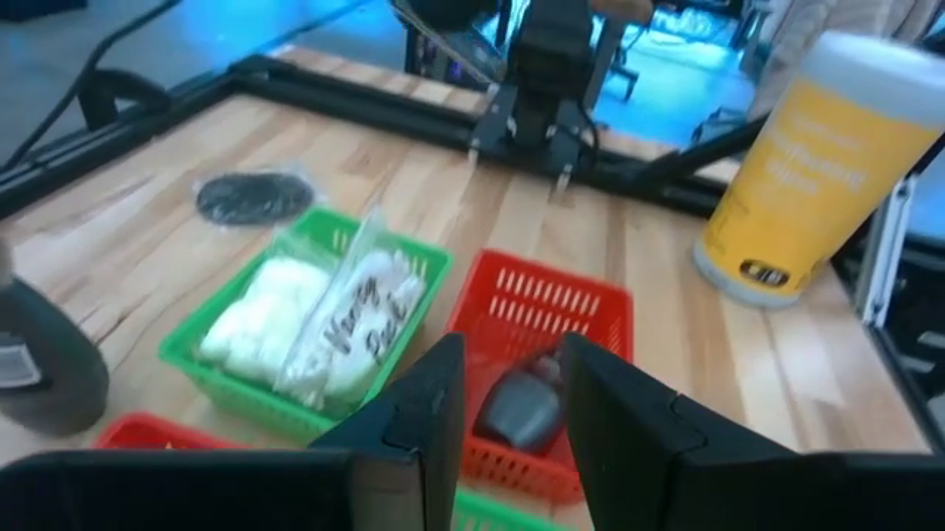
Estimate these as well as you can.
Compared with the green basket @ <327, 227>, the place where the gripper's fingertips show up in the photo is lower.
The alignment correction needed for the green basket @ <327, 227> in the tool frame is 12.0 cm to the left and 3.5 cm down.
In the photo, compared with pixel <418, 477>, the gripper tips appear higher.
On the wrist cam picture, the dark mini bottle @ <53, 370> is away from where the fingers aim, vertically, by 6.6 cm down.
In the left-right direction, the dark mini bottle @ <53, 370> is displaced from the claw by 21.1 cm to the left.
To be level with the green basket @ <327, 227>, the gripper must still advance 24.3 cm.
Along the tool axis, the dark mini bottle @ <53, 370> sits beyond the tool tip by 9.7 cm.
